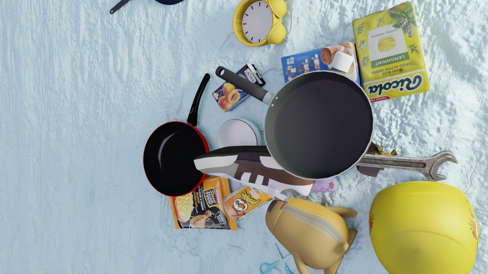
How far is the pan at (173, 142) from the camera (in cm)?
97.1
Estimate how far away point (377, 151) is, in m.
0.717
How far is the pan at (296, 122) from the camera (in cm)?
68.7
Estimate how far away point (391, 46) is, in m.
0.682
